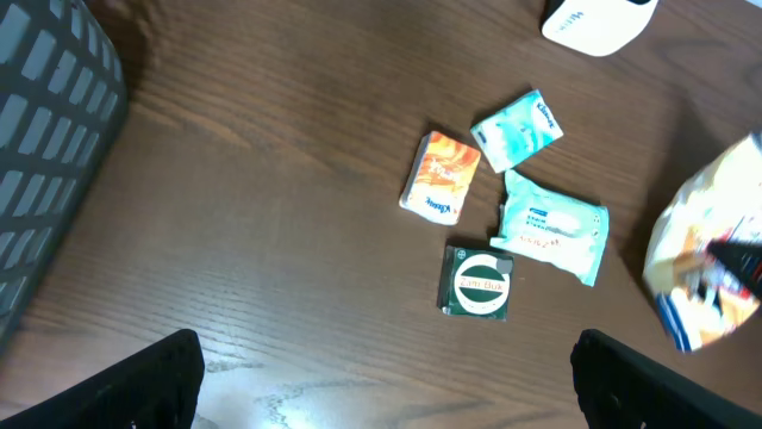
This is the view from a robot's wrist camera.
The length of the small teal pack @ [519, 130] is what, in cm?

7.7 cm.

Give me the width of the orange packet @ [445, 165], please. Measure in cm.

5.5 cm.

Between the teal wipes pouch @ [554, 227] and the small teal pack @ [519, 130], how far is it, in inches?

3.9 in.

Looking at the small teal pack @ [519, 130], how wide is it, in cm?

5.2 cm.

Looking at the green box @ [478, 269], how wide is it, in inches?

2.6 in.

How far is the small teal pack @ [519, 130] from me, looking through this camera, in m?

0.368 m.

